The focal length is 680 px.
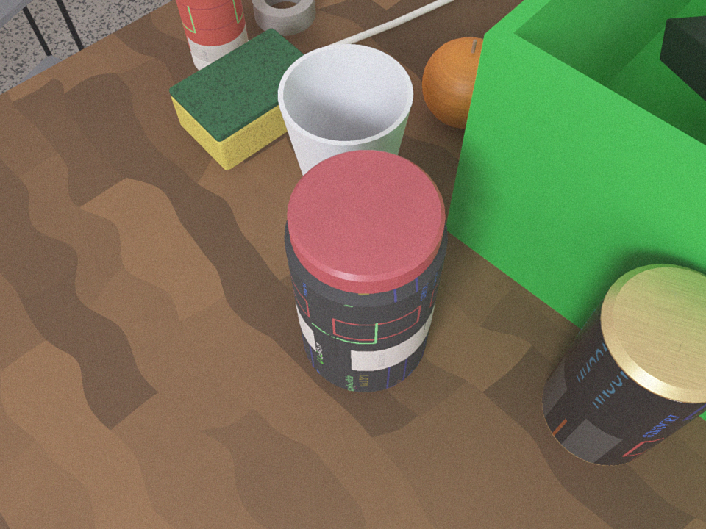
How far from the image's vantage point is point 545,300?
43.5 centimetres

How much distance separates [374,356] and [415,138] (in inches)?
8.22

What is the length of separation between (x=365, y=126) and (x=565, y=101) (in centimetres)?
18.0

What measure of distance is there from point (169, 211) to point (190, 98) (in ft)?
0.261

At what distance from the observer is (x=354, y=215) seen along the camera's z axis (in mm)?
301

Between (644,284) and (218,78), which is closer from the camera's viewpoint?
(644,284)

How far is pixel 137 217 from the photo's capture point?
0.472m

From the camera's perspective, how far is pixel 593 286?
15.27 inches

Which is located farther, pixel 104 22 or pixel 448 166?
pixel 104 22

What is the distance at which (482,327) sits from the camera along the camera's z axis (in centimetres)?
42.9

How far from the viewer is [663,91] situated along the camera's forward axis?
519 mm

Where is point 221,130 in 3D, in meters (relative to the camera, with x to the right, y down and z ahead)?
(-0.089, -0.091, 0.460)

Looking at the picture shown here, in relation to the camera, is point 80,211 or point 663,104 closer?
point 80,211

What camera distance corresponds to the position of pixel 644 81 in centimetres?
52.5

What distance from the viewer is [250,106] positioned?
0.470 meters

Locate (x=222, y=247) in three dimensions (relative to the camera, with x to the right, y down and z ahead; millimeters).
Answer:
(-88, -12, 459)

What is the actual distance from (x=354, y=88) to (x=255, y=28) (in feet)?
0.545
